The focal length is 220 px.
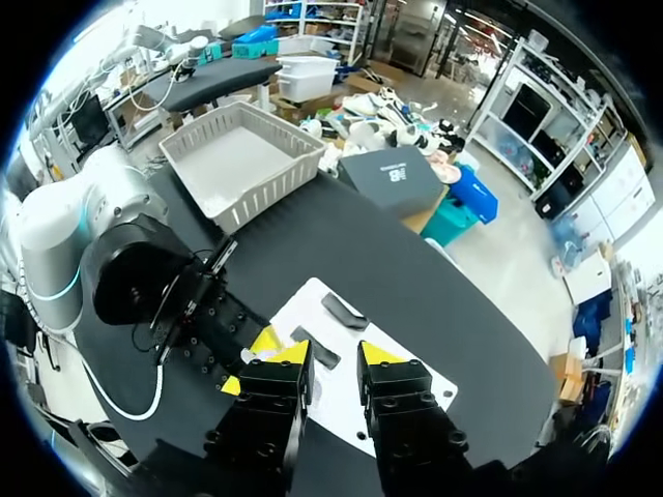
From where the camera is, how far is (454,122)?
2.321m

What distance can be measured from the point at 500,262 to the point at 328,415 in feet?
5.821

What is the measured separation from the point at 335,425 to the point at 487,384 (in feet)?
0.909

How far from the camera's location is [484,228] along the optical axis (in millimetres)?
1520

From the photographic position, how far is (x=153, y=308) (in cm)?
12.5

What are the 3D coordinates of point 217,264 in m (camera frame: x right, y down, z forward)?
(-0.092, 0.003, 0.151)

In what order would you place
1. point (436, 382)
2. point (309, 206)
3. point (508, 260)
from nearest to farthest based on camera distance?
1. point (436, 382)
2. point (309, 206)
3. point (508, 260)

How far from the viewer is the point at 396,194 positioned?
2.000 feet

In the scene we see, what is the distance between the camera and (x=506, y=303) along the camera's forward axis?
4.076 ft

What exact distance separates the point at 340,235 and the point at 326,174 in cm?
15.4

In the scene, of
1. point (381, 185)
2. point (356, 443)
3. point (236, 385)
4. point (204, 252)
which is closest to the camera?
point (236, 385)

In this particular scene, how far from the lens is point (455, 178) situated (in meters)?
0.833

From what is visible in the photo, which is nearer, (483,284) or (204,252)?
(204,252)

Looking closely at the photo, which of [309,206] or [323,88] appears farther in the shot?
[323,88]

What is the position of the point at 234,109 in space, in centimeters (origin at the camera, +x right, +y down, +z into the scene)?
(-26.8, -39.9, 43.1)

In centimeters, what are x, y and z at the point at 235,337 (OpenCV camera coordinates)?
(-7.0, 5.4, 13.5)

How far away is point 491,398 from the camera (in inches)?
10.38

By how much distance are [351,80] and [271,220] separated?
2517 millimetres

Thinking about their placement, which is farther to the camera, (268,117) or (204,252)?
(268,117)

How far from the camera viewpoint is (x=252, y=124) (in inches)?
17.89

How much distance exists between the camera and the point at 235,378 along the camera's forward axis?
128 millimetres

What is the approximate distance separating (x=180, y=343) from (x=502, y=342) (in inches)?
19.51

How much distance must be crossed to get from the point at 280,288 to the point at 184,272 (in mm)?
185
